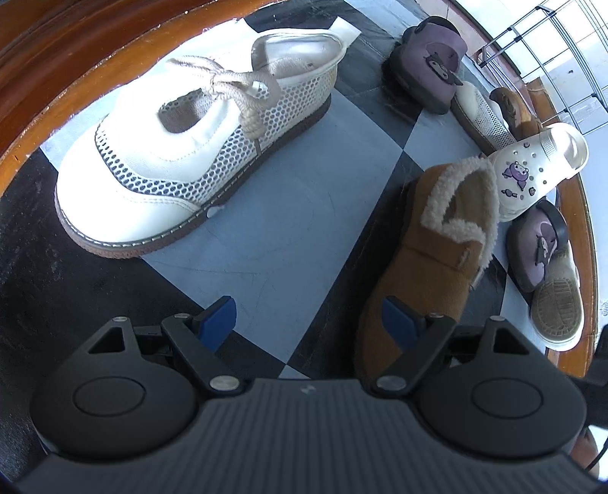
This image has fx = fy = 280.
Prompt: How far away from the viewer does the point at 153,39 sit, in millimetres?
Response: about 206 millimetres

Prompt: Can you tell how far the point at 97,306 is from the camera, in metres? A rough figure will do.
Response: about 0.16 metres

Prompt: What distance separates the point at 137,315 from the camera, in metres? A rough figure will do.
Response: about 0.17 metres

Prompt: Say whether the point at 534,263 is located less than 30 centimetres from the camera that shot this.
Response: no

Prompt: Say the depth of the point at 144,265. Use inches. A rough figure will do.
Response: about 7 inches

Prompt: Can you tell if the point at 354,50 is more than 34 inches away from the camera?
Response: no

